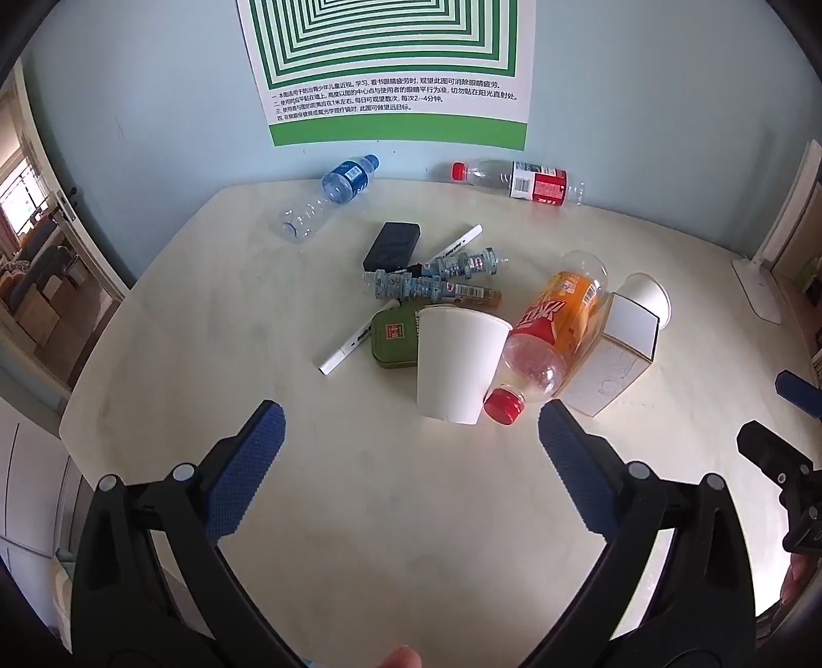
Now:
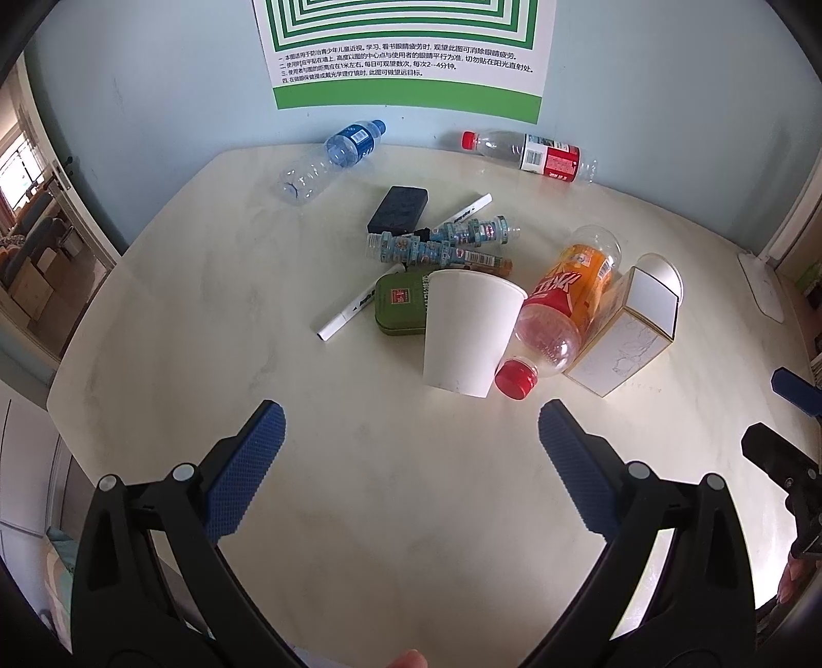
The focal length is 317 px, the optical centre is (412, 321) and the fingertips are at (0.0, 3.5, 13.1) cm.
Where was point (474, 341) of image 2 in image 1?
[462, 372]
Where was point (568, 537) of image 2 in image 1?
[563, 550]
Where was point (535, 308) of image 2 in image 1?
[521, 337]
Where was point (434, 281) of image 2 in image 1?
[424, 318]
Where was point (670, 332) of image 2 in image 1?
[649, 354]
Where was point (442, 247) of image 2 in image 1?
[433, 282]
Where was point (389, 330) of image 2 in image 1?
[385, 363]
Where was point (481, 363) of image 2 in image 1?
[469, 392]
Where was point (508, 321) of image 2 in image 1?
[494, 353]
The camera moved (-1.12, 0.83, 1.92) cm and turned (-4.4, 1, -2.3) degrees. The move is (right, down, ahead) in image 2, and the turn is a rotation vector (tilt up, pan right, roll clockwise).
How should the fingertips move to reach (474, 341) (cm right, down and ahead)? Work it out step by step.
Same point in image 1: (462, 372)
Lens distortion: small
Corrected for the turn = (462, 372) rotated by (4.4, -1, 2.3) degrees = (454, 349)
Parallax in x = 454 - 474 = -20 px
Pixels from centre = 454 - 412 = 42 px
Depth = (focal length × move right - pixels from centre × move ahead) / parallax = (317 × (-1.12) - 42 × 1.92) / (-20) = (-355.04 - 80.64) / (-20) = -435.68 / (-20) = 21.8 cm
Right of the camera = (x - centre x) × depth / focal length = (474 - 412) × 21.8 / 317 = 4.3 cm
Down from the camera = (y - centre y) × depth / focal length = (341 - 321) × 21.8 / 317 = 1.4 cm
From the fingertips = (right, down, depth) - fingertips = (4.3, 1.4, 21.8) - (0.0, 3.5, 13.1) = (4.3, -2.1, 8.7) cm
Between the fingers? no
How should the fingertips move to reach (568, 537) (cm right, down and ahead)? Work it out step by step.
Same point in image 1: (563, 550)
Lens distortion: too large to triangulate
Estimated depth ≈ 18.8 cm
Right of the camera ≈ 12.6 cm
Down from the camera ≈ 17.5 cm
From the fingertips = (right, down, depth) - fingertips = (12.6, 17.5, 18.8) - (0.0, 3.5, 13.1) = (12.6, 14.0, 5.7) cm
Between the fingers? no
